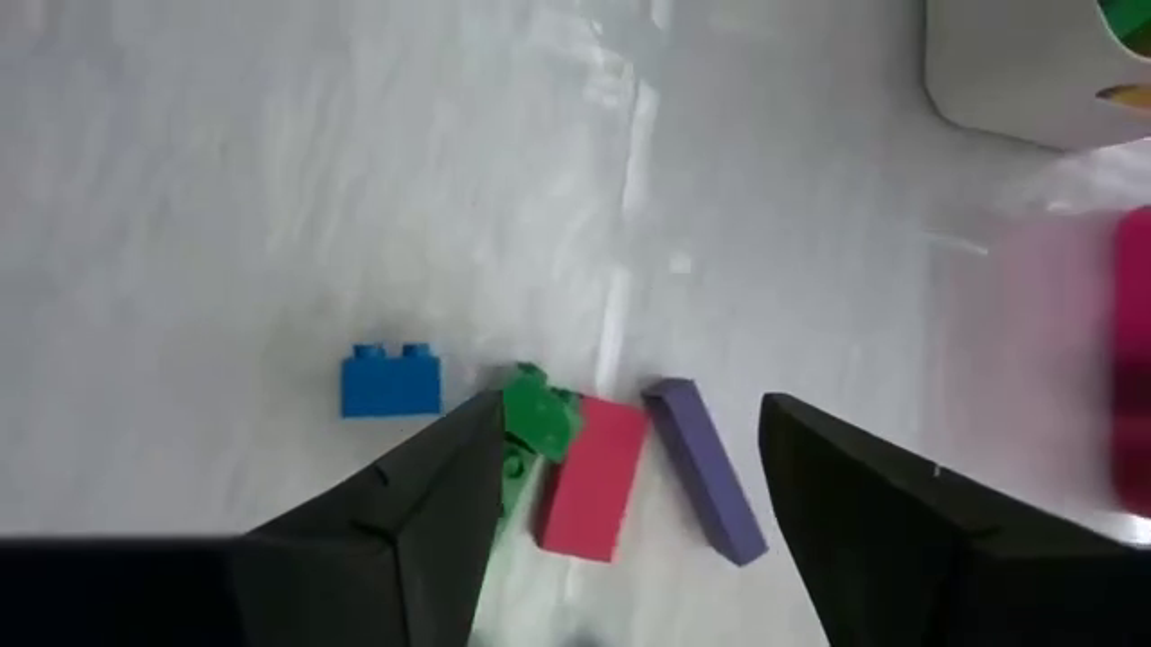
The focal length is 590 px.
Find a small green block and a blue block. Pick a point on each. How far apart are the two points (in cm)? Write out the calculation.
Small green block: at (542, 407), depth ≈ 20.5 cm
Blue block: at (389, 385), depth ≈ 19.0 cm
Offset in the image plane ≈ 5.0 cm
Depth offset = 20.5 - 19.0 = 1.5 cm
Straight-line distance = √(offset in the image plane² + depth offset²) = √(5.0² + 1.5²) = 5.2 cm
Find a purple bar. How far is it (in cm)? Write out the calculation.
Location: (673, 401)
Opposite edges: (663, 379), (748, 562)
Apparent size = √((748 - 663)² + (562 - 379)²) = 202 px
True size ≈ 8.0 cm
Distance = focal length · true size / apparent size = 590 · 8.0 / 202 = 23.4 cm
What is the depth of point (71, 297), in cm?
19.4
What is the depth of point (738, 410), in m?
0.26
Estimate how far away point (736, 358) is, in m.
0.26
